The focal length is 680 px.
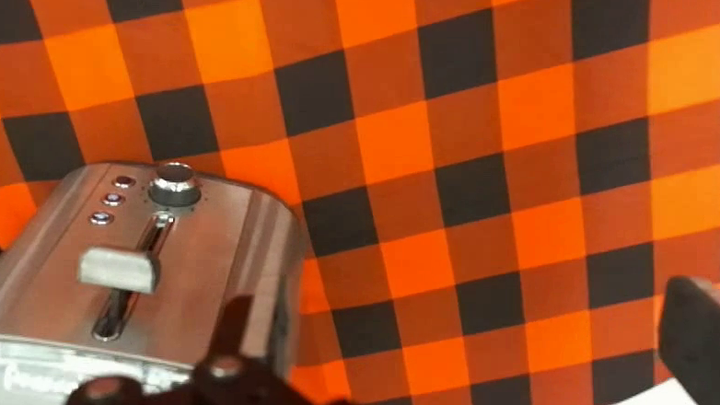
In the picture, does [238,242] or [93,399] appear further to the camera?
[238,242]

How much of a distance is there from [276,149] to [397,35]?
9.1 centimetres

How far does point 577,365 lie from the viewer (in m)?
0.443

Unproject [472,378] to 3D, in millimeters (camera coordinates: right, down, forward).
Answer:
(75, 117, 446)

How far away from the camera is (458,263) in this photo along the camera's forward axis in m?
0.412

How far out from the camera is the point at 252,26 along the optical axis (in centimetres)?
35.4

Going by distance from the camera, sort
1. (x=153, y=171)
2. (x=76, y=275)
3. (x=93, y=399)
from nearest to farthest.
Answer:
1. (x=93, y=399)
2. (x=76, y=275)
3. (x=153, y=171)

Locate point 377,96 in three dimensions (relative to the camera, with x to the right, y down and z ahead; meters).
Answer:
(0.010, -0.058, 0.370)

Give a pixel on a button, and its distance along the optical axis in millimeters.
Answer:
(113, 200), 333 millimeters

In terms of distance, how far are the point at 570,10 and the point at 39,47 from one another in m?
0.279

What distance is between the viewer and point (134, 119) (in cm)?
37.4

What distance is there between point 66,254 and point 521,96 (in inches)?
9.56

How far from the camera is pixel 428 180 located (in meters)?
0.390

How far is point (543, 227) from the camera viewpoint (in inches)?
15.86

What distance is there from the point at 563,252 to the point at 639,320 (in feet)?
0.239

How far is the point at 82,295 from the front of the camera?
0.266m

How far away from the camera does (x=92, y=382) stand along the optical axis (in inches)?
4.22

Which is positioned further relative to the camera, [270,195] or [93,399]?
[270,195]
